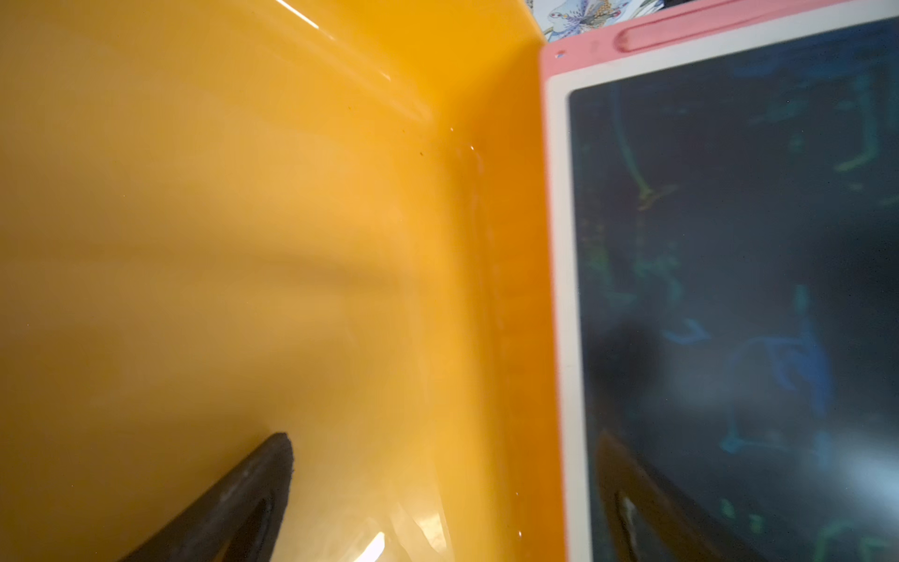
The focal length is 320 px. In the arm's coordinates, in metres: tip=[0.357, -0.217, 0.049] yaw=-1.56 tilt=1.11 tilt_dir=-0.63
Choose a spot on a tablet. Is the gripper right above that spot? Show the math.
Tablet: at (722, 112)
Going straight down, the gripper lands at: (368, 440)
Offset right in the image ≈ 0.055 m
Offset up in the image ≈ 0.107 m
Image right, in the arm's axes = (cos(yaw), sin(yaw)) = (cos(-1.56), sin(-1.56)) = (0.011, -1.000)
Image up, in the arm's axes = (-sin(yaw), cos(yaw)) = (1.000, 0.011)
Move = offset right × image right + offset up × image up = 0.055 × (0.011, -1.000) + 0.107 × (1.000, 0.011) = (0.108, -0.054) m
Goal = tip + move = (0.357, -0.217) + (0.108, -0.054) = (0.465, -0.271) m
Length of the move = √(0.108² + (-0.054)²) = 0.121 m
Lined up (within 0.02 m)? 0.121 ≥ 0.02, so no
